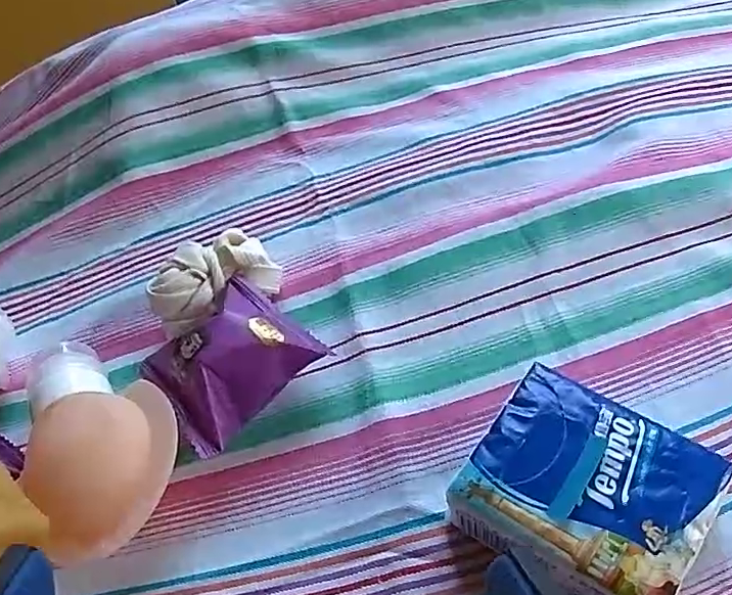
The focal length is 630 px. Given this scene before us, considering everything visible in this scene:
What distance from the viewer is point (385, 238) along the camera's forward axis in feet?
0.90

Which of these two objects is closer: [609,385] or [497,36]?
[609,385]

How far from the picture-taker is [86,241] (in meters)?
0.32

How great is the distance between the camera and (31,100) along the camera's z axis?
0.38m

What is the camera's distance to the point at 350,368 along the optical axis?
0.775 feet

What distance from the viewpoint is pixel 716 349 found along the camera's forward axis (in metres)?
0.21

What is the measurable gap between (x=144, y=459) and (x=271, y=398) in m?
0.06

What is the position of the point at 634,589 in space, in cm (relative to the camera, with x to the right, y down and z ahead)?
(7.3, 7.3, 14.2)

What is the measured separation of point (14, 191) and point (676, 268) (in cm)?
36.2

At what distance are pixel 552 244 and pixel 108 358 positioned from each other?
0.20 metres

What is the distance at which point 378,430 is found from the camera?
21.7 cm

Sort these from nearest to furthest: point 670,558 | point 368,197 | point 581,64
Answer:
point 670,558
point 368,197
point 581,64

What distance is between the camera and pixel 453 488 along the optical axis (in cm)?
17.4

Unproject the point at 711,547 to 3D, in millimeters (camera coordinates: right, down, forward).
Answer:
(111, 73, 165)

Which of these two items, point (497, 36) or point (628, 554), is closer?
point (628, 554)

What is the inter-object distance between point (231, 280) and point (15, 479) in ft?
0.38

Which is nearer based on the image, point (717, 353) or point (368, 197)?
point (717, 353)

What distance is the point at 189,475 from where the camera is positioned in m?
0.22

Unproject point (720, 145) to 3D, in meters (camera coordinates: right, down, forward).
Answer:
(0.178, -0.079, 0.271)

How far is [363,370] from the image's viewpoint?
23.5 cm

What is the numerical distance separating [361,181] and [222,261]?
8.3 cm

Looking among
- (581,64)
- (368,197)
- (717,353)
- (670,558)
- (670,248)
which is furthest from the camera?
(581,64)

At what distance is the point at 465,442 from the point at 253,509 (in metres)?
0.08
